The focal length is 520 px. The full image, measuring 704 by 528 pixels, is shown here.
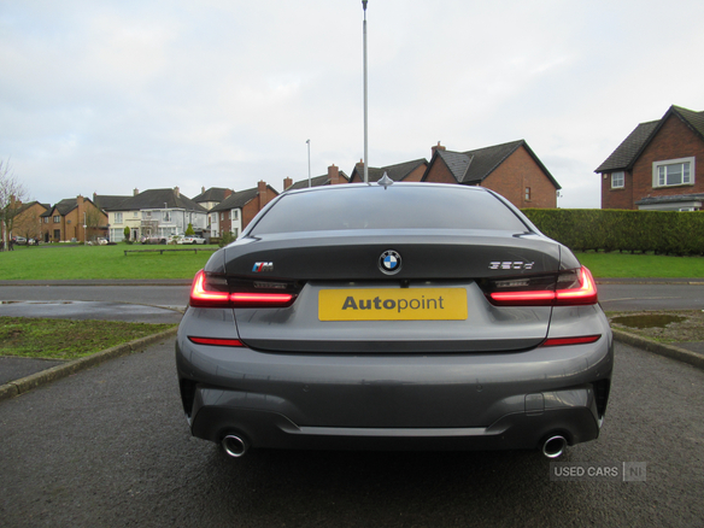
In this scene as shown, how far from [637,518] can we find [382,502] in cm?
110

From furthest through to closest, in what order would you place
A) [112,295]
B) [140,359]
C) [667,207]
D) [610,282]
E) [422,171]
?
1. [422,171]
2. [667,207]
3. [610,282]
4. [112,295]
5. [140,359]

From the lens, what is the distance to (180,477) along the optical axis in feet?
8.63

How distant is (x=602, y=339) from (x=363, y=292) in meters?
1.04

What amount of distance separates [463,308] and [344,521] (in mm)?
1055

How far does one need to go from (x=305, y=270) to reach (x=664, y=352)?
4.82 m

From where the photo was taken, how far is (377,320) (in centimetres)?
211

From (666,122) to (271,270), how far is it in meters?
37.4

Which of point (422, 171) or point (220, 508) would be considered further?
point (422, 171)

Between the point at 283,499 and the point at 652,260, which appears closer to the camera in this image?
the point at 283,499

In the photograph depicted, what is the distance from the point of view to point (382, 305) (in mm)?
2130

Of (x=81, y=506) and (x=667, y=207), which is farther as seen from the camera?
(x=667, y=207)

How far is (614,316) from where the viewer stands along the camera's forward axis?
25.7 feet

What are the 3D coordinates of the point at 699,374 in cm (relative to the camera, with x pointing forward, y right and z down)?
(468, 316, 100)

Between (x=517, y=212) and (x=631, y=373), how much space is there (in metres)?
2.69

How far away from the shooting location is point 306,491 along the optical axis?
249cm

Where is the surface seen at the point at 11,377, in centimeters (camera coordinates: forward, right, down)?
(428, -283, 95)

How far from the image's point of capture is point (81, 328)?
6989 millimetres

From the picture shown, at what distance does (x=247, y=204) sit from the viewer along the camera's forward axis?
251ft

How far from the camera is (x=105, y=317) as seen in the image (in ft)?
27.9

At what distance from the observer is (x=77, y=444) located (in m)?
3.10

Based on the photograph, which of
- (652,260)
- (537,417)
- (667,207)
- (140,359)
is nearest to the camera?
(537,417)

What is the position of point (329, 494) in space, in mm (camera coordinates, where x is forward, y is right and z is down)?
(2448, -106, 1099)
